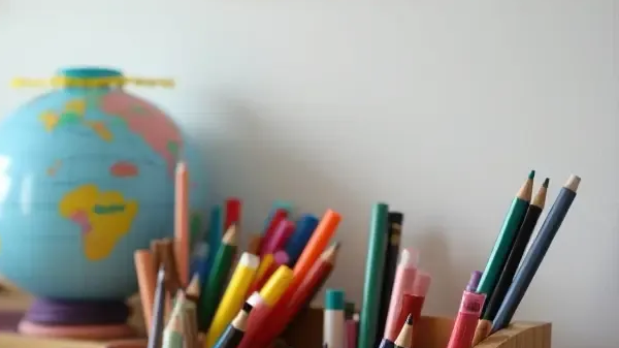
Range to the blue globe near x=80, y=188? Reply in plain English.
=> The blue globe near x=80, y=188 has a depth from the camera of 1.58 m.
